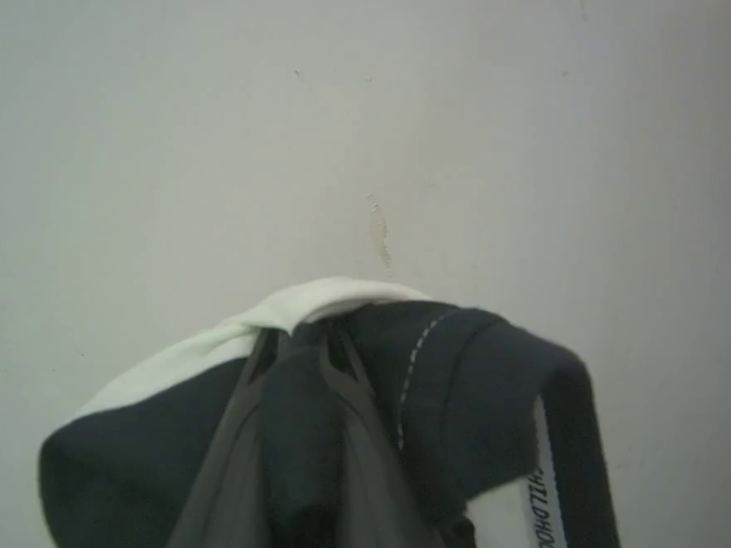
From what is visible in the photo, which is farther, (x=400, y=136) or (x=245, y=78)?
(x=400, y=136)

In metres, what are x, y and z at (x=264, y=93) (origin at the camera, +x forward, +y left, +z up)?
(0.359, 0.091, 0.163)

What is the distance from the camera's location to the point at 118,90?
0.32m

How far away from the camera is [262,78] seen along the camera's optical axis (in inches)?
14.08

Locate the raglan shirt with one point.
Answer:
(492, 387)

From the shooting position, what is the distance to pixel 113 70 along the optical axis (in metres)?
0.32

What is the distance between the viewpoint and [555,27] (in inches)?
16.16

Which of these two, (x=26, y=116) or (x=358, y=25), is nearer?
(x=26, y=116)

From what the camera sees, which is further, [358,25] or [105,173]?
[358,25]

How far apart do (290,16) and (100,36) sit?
6.51 inches

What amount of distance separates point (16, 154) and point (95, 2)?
145mm

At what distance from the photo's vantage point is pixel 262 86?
35.8 centimetres

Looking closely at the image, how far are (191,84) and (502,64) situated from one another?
0.30m

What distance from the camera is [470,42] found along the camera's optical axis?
40.2 centimetres

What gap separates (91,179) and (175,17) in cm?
15.9

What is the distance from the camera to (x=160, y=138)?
0.34 m

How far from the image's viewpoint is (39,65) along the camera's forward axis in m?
0.30

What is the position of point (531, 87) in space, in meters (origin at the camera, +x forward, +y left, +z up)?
(0.416, -0.162, 0.184)
